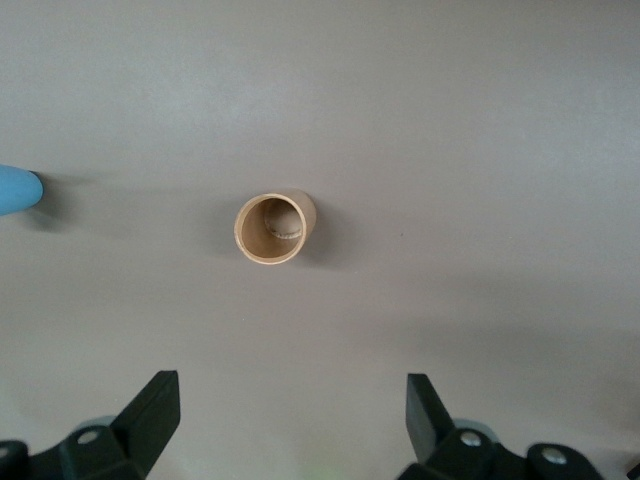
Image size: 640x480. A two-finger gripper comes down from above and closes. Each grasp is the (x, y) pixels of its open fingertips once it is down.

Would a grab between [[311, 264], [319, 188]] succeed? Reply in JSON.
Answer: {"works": false, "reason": "slips"}

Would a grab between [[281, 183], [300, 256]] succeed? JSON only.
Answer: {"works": true}

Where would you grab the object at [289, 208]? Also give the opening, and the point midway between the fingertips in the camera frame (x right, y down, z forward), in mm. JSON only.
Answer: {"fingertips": [[289, 183], [291, 246]], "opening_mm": 90, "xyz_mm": [-45, -37, 551]}

